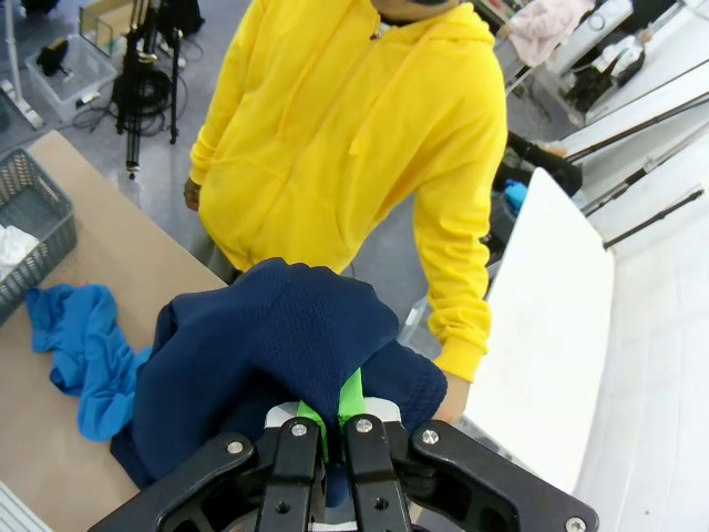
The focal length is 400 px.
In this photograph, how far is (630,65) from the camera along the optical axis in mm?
3688

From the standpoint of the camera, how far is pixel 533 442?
3.206 ft

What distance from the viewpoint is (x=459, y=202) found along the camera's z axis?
0.618 meters

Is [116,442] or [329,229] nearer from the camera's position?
[116,442]

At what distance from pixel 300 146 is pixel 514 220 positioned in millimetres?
1693

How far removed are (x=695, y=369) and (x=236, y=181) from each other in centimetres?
185.2

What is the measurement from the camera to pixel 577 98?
14.447 ft

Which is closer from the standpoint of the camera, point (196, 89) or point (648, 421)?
point (648, 421)

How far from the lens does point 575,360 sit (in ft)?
3.933

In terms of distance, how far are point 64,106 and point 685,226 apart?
341.2 cm

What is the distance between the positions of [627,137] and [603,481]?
2.648 metres

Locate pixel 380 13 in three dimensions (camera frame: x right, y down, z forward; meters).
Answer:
(0.036, -0.365, 0.480)

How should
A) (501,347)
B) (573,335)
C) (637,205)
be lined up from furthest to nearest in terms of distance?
(637,205) > (573,335) > (501,347)

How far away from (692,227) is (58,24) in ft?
13.745

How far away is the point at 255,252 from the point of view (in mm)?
810

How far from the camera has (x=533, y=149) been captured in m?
2.723

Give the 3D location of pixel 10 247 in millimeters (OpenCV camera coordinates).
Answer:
(-647, -53, 561)

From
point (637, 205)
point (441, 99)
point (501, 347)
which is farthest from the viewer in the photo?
point (637, 205)

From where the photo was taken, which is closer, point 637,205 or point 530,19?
point 530,19

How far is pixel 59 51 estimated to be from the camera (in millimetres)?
1503

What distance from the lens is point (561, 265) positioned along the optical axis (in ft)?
4.455

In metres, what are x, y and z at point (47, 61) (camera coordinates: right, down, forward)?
(-1.658, -1.157, 1.492)

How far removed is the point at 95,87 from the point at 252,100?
5.309ft
